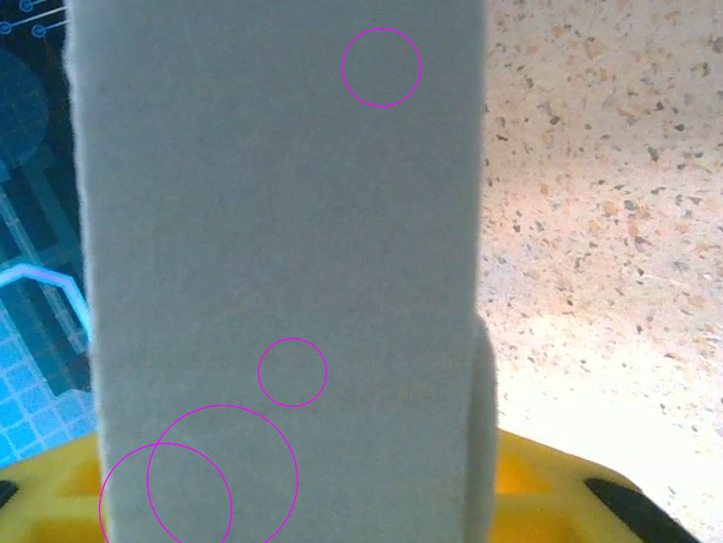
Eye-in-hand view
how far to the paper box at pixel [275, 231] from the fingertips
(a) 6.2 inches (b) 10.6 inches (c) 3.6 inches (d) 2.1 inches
d
